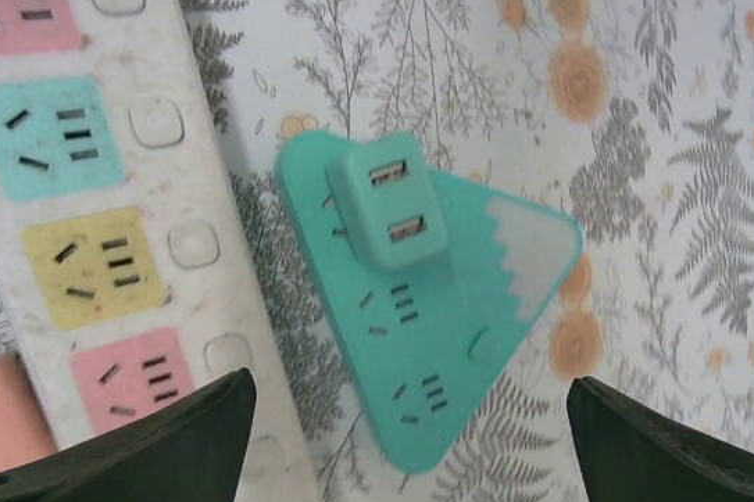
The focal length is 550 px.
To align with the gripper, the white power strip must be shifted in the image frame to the right.
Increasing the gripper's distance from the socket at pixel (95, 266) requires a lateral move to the right.
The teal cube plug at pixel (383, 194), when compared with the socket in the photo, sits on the right.
